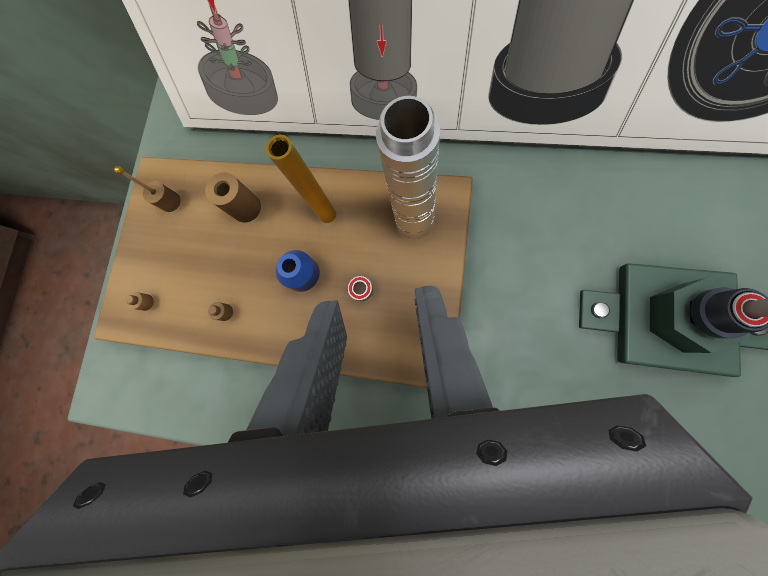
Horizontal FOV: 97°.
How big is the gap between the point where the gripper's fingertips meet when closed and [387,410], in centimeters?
9.2

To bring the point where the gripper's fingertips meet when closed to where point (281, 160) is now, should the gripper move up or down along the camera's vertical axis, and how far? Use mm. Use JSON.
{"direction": "up", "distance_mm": 69}

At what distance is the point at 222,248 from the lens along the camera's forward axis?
0.783 ft

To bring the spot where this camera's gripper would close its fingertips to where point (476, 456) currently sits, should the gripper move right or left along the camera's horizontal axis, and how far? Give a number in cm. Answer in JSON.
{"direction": "right", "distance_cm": 1.7}

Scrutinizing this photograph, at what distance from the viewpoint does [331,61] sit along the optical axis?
8.40 inches

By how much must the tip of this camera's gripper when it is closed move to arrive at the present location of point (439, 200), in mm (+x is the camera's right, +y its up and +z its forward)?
(39, 69, 74)

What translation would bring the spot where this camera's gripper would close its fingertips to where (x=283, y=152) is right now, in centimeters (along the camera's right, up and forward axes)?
(-4.7, 7.7, 1.4)

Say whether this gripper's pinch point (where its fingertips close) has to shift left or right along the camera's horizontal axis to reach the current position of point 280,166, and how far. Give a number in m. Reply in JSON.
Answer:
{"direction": "left", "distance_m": 0.047}

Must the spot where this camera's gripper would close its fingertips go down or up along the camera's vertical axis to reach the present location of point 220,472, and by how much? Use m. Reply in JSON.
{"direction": "down", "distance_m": 0.022}

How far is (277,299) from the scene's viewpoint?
0.746 ft

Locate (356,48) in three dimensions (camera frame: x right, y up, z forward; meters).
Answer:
(-0.017, 0.144, 0.206)

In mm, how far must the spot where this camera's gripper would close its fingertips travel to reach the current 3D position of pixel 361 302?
69

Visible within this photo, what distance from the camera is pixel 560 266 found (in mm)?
219

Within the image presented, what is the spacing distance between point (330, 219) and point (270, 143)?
77 millimetres

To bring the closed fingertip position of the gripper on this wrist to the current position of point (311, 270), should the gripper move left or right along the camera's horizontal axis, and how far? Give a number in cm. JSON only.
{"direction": "left", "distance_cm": 4.3}

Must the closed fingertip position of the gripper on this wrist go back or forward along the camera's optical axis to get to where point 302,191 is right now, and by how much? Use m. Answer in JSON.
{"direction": "forward", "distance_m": 0.034}

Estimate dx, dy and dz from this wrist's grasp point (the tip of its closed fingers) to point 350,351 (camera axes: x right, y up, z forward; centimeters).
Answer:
(-1.9, -2.9, 6.3)

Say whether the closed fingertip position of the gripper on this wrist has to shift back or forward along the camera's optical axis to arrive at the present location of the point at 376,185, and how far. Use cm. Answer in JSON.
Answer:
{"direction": "forward", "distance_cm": 8.1}
